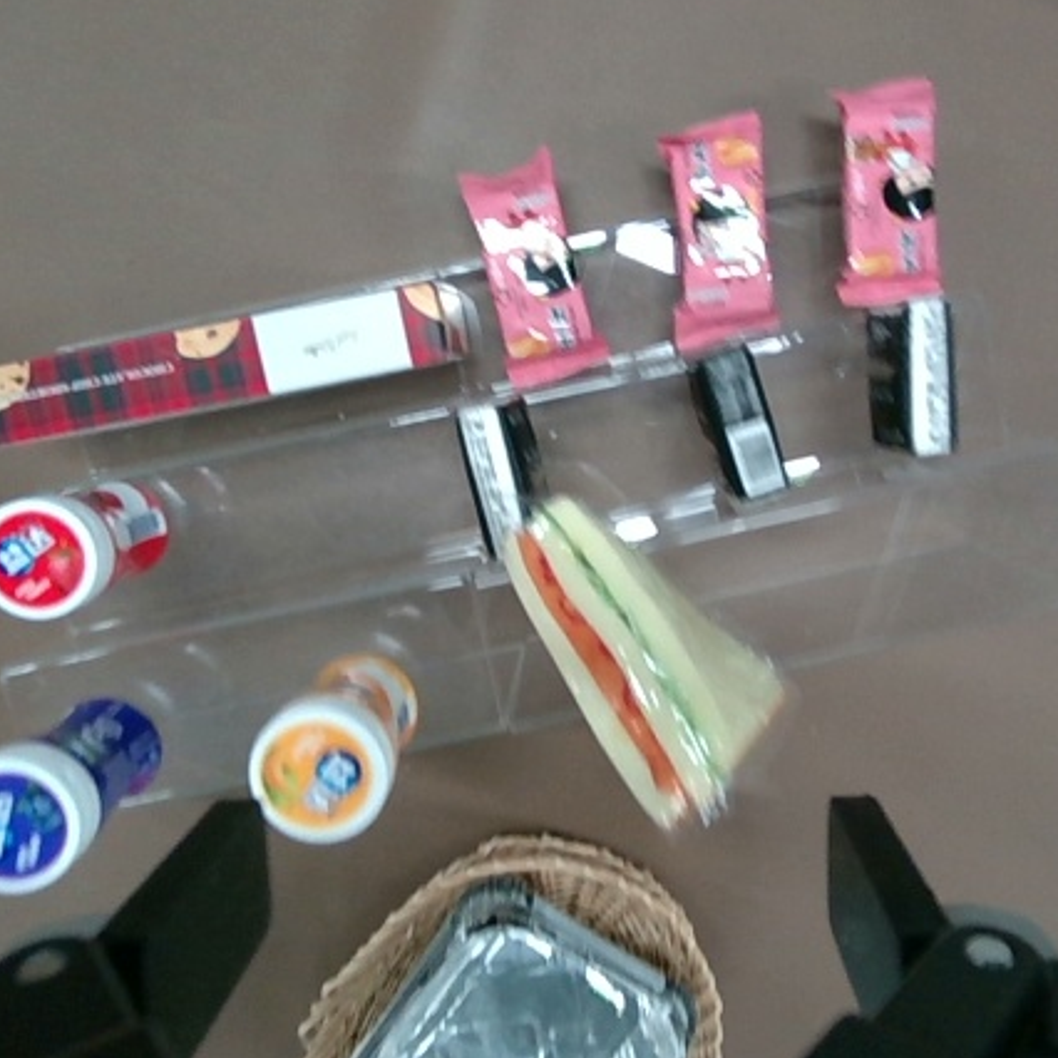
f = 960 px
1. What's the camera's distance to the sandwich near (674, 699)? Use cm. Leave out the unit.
37.0
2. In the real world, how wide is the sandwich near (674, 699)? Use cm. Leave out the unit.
6.5
